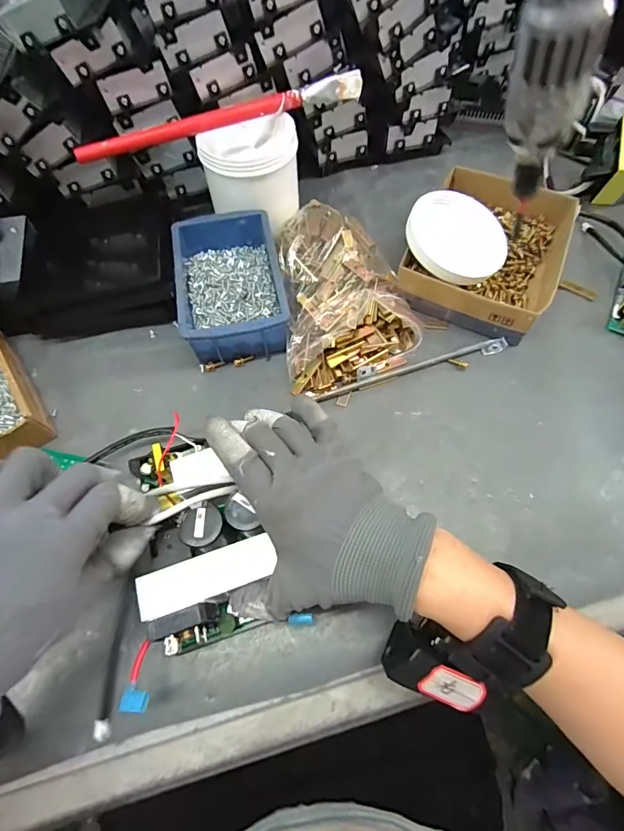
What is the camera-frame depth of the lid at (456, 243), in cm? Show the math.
Opposite edges: (405, 237), (507, 238)
True size across the line of sight ~ 9.8 cm
Size in pixels = sqrt((507 - 405)**2 + (238 - 237)**2) = 102 px
Focal length ~ 410 px
Depth = focal length * true size / size in pixels = 410 * 9.8 / 102 = 39.4 cm
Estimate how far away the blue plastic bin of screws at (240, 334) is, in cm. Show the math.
Opposite edges: (230, 213), (230, 362)
True size across the line of sight ~ 14.0 cm
Size in pixels = 362 - 213 = 149 px
Depth = focal length * true size / size in pixels = 410 * 14.0 / 149 = 38.5 cm
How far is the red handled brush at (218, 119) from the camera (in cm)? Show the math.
Opposite edges: (73, 151), (362, 82)
True size across the line of sight ~ 27.6 cm
Size in pixels = sqrt((362 - 73)**2 + (151 - 82)**2) = 297 px
Depth = focal length * true size / size in pixels = 410 * 27.6 / 297 = 38.1 cm
